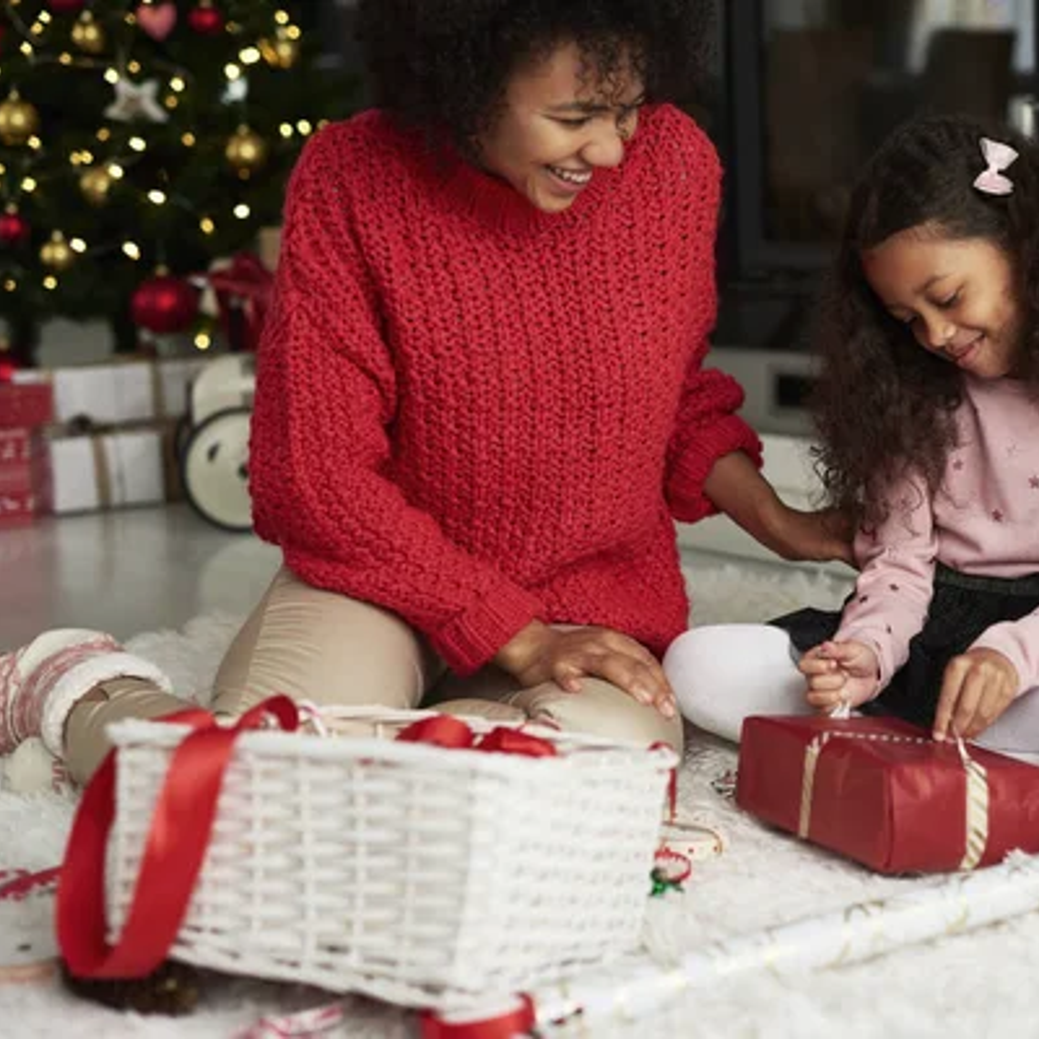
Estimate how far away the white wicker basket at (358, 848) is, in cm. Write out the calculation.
Opposite edges: (106, 862), (649, 877)
Real span ≈ 34.4 cm
Span in the image = √((649 - 106)² + (877 - 862)²) = 543 px
Focal length ≈ 1960 px
Distance from the camera = focal length × real span / span in the image = 1960 × 34.4 / 543 = 124.2 cm
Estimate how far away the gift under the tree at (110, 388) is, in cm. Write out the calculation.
Opposite edges: (16, 380), (206, 361)
Real span ≈ 36.7 cm
Span in the image = √((206 - 16)² + (380 - 361)²) = 191 px
Distance from the camera = focal length × real span / span in the image = 1960 × 36.7 / 191 = 376.6 cm
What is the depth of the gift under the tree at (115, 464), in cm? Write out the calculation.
Opposite edges: (49, 475), (167, 461)
Real span ≈ 22.8 cm
Span in the image = √((167 - 49)² + (475 - 461)²) = 119 px
Distance from the camera = focal length × real span / span in the image = 1960 × 22.8 / 119 = 375.5 cm
